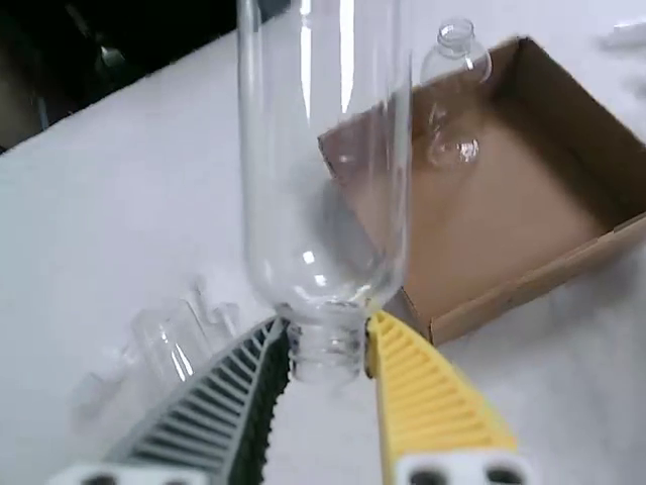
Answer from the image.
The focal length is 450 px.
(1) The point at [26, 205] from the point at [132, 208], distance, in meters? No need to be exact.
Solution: 0.12
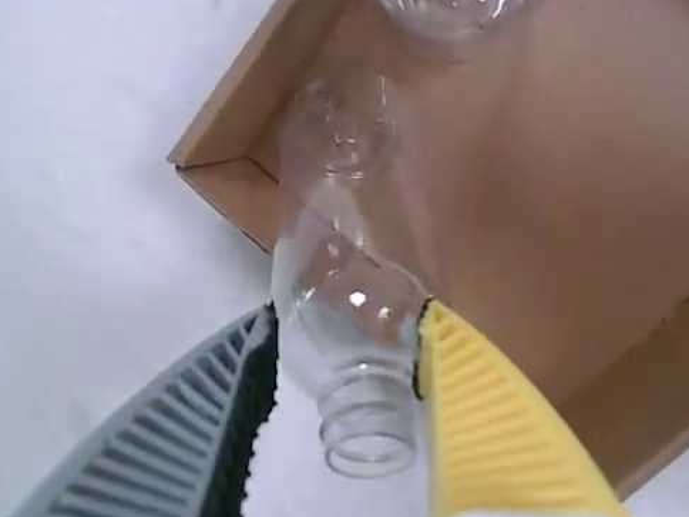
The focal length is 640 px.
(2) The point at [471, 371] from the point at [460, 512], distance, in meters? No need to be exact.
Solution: 0.03
